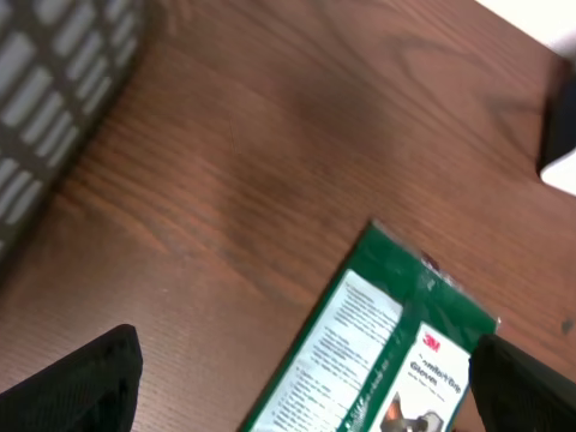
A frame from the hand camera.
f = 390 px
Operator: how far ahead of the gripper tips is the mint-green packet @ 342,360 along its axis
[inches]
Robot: roughly 5.1 inches
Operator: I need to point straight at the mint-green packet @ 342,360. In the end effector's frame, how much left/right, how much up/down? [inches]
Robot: right: 0.9 inches, down: 5.4 inches
